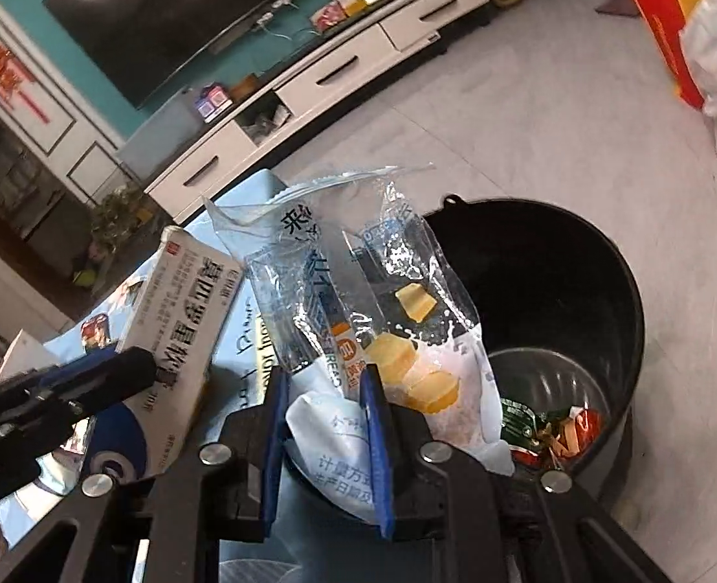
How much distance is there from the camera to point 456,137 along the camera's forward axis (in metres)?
1.167

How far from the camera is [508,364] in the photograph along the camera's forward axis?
362 mm

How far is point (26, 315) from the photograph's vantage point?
2341 mm

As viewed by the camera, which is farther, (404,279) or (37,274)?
(37,274)

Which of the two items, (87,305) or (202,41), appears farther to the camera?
(87,305)

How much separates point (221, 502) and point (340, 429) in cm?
3.4

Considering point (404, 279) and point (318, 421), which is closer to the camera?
point (318, 421)

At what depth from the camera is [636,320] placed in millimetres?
144

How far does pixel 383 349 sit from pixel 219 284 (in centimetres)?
9.8

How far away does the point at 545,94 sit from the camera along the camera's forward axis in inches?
41.04

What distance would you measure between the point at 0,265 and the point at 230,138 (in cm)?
210.0

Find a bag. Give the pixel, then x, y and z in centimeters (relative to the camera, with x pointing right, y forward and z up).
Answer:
(366, 336), at (0.2, 11.8, -1.3)

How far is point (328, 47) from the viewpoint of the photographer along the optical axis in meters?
1.586

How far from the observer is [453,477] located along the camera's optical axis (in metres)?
0.071

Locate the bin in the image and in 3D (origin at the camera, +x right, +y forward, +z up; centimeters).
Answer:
(580, 271), at (14.8, 23.6, 1.2)

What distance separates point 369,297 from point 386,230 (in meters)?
0.027

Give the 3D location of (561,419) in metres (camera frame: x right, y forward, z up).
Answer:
(0.164, 0.280, -0.103)

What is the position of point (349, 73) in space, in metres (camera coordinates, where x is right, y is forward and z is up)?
(-0.030, 1.679, 1.022)

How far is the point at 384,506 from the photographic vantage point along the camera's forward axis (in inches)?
2.71
